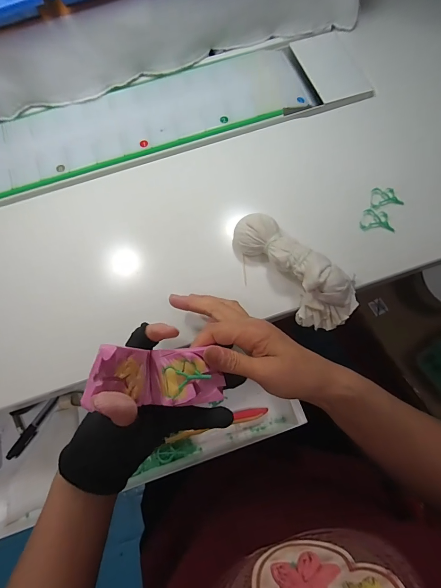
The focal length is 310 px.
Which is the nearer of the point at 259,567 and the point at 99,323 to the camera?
the point at 259,567

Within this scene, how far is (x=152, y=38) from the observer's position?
0.411 meters

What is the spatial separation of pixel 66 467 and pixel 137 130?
40.4 cm

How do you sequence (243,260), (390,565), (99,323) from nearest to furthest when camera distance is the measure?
(390,565)
(243,260)
(99,323)

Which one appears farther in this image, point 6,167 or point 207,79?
point 207,79

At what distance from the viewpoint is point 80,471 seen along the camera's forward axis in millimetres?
250

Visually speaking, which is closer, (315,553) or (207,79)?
(315,553)

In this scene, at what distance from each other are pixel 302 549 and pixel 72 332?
0.593 metres

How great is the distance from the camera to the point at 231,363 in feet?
0.862

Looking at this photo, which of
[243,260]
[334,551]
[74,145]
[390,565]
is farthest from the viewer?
[74,145]

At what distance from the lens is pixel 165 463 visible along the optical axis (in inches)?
16.30

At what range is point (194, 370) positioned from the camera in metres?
0.259

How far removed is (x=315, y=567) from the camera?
213mm

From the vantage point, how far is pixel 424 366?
0.586 metres

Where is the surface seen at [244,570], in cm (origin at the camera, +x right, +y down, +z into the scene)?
(1.6, 19.4, 21.9)

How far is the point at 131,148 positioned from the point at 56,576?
0.452m

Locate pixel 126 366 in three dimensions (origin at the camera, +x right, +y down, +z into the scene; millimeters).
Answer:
(-71, 55, 232)

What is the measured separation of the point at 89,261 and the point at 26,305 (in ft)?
0.540

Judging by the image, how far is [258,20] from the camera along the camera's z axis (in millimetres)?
457

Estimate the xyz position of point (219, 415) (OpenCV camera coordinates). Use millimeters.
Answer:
(-2, 103, 263)

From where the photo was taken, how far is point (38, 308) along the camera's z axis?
61.0 centimetres

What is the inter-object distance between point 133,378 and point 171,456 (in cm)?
22.9

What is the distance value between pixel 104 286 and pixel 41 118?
0.384 meters
